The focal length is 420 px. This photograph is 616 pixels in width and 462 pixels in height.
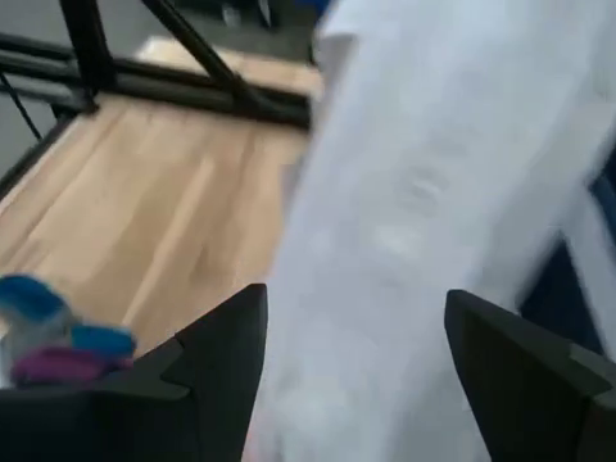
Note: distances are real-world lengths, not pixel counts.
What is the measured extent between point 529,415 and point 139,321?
38.1 cm

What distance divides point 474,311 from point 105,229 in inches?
17.72

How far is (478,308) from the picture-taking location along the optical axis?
0.298ft

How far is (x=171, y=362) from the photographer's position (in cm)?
6.5

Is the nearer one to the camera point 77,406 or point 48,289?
point 77,406

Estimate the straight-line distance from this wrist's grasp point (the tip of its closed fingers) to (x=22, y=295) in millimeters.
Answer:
302

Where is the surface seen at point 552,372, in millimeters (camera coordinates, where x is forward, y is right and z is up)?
(65, 39, -23)

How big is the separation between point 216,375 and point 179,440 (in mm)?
13

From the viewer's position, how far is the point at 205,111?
62.2 cm

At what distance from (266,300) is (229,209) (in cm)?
41.0

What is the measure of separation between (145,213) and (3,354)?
0.633ft

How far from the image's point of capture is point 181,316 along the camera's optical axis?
402 mm

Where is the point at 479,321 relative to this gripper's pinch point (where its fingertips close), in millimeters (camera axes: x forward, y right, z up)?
(-22, 23, 0)

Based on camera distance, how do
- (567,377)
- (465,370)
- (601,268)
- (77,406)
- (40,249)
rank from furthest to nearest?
(40,249) > (601,268) > (465,370) > (567,377) > (77,406)

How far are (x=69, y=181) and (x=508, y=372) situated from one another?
0.54 metres

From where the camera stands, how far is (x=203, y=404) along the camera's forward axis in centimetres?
6.2

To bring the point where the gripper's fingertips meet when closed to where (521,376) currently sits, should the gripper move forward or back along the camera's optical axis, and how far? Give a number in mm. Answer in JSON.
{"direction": "back", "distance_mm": 36}

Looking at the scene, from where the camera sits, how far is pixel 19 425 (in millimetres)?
35

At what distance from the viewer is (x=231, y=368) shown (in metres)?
0.07

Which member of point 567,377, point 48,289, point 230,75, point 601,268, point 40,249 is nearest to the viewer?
point 567,377

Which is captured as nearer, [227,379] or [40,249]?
[227,379]

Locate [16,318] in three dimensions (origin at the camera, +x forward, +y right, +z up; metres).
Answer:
(0.301, -0.209, -0.063)

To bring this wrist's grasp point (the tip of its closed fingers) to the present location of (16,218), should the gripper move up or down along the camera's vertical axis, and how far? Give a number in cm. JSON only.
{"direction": "up", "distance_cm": 3.2}

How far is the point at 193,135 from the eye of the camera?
0.58 metres

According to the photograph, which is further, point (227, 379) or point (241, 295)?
point (241, 295)

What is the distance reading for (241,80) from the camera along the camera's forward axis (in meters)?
0.60

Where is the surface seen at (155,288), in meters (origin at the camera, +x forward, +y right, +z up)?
(0.418, -0.151, -0.057)
